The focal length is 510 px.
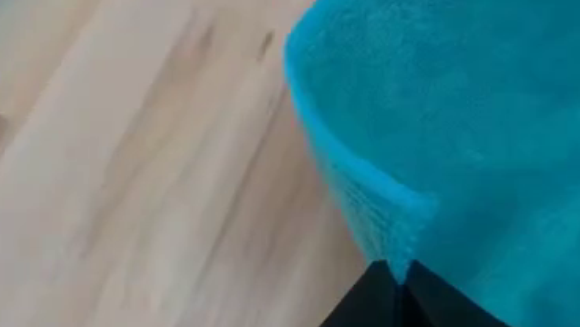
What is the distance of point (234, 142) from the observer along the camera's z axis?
0.707 feet

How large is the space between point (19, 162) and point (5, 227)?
1.07 inches

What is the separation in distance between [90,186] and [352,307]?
162 mm

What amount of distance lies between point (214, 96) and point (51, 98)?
0.229ft

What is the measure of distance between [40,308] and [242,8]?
15.0 cm

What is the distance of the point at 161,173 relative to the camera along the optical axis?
21.3 centimetres

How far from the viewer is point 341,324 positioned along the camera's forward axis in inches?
2.87

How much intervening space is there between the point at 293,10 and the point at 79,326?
15.8cm

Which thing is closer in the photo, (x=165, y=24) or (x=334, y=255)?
(x=334, y=255)

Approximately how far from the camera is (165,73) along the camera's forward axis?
23.1cm

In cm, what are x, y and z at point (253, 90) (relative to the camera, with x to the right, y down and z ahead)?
(-1.5, -3.1, 22.4)

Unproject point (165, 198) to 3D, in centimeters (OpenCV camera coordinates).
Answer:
(-4.9, 1.4, 20.9)

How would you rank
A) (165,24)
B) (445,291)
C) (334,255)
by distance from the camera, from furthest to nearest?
(165,24), (334,255), (445,291)

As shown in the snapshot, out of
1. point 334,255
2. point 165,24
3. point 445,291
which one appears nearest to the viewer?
point 445,291

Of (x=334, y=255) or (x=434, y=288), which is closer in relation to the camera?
(x=434, y=288)

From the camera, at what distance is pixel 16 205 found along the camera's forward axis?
0.699 ft

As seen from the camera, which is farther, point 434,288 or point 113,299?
point 113,299

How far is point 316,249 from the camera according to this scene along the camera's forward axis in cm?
19.5

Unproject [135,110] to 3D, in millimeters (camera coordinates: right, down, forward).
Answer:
(-64, -22, 225)

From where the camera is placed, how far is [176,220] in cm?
20.5

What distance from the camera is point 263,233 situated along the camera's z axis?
0.656 ft

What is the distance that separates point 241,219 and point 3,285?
0.092 m

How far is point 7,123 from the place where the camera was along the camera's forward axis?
22.7 cm
